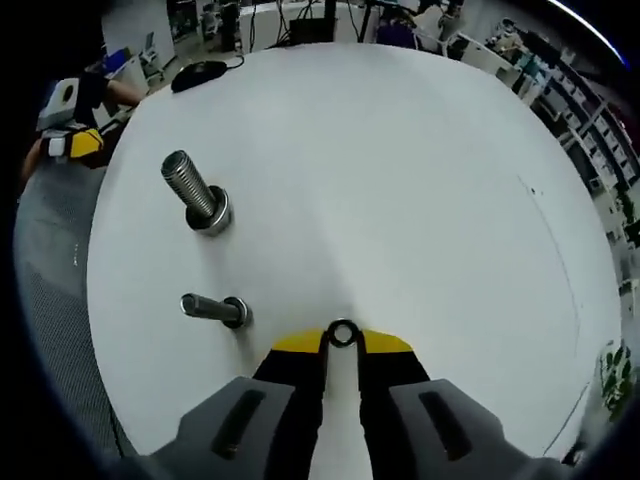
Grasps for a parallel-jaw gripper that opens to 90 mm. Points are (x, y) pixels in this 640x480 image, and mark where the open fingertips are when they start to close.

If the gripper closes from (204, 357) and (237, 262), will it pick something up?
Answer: Yes

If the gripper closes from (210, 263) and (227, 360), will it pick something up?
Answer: Yes

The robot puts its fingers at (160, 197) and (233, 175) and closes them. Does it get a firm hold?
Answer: Yes

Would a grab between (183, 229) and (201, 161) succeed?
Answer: Yes

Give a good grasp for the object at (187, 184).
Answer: [[163, 217], [226, 167]]

